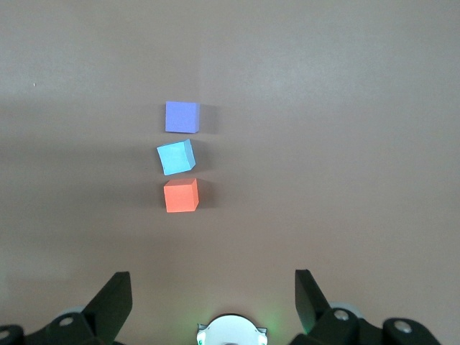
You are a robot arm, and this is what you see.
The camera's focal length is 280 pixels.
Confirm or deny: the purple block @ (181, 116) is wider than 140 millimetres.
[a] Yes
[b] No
[b]

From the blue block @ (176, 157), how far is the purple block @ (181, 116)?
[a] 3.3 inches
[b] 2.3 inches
[a]

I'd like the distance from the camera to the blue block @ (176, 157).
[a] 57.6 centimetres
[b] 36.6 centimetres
[a]

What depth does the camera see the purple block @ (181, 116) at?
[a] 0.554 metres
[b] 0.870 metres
[a]

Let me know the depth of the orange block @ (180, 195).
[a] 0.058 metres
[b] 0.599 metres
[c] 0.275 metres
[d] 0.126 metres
[b]

